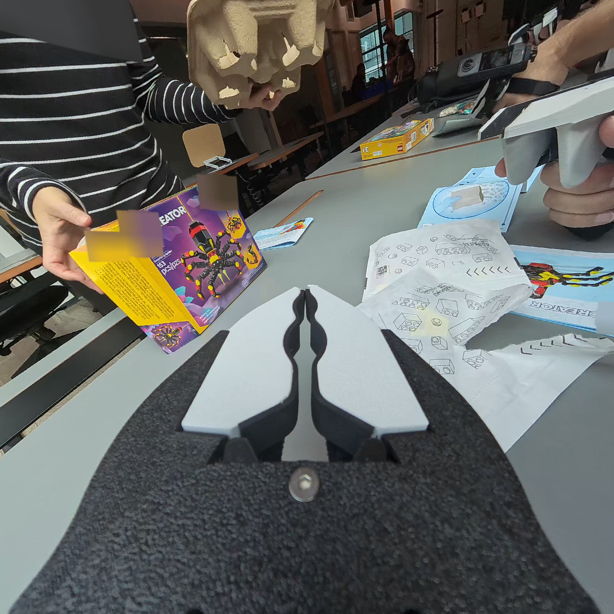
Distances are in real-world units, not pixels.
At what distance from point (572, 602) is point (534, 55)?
1.344ft

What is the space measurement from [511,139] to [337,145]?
4716 mm

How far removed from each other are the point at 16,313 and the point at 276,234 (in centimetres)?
187.2

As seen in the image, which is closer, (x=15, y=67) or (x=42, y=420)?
(x=42, y=420)

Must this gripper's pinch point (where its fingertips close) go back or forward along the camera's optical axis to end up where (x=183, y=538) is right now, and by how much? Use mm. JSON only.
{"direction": "back", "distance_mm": 101}

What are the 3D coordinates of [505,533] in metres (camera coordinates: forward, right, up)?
(0.046, 0.036, -0.041)

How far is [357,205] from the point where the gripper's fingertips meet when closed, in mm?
432

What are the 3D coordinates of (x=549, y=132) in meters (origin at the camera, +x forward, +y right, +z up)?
(0.206, 0.194, 0.140)

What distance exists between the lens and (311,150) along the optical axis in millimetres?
3001

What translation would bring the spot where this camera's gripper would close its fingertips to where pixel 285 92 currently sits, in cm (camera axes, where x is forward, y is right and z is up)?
(28.4, -3.5, 34.5)

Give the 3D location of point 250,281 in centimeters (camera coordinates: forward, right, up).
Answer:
(37.9, -8.3, 3.7)

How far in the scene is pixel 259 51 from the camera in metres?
0.325

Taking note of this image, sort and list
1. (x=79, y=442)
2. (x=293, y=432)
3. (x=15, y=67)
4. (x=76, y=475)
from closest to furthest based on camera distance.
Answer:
(x=293, y=432) → (x=76, y=475) → (x=79, y=442) → (x=15, y=67)

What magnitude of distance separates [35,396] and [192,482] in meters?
0.420

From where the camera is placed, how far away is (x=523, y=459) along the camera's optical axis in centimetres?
13.1

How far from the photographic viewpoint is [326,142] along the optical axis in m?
4.205

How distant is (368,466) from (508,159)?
0.268 metres

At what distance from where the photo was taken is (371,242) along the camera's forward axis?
37.0 centimetres

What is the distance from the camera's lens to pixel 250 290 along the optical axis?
1.207ft

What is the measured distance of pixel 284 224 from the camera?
1.854ft

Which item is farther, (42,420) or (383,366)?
(42,420)

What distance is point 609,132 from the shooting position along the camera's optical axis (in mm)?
160

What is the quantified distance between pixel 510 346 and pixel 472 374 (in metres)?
0.032

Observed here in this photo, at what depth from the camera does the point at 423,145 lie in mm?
747

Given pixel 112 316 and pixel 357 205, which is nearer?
pixel 112 316

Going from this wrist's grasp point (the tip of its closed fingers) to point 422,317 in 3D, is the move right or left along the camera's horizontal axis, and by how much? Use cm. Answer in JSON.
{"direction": "right", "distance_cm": 8.9}

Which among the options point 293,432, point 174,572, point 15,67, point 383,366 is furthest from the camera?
point 15,67
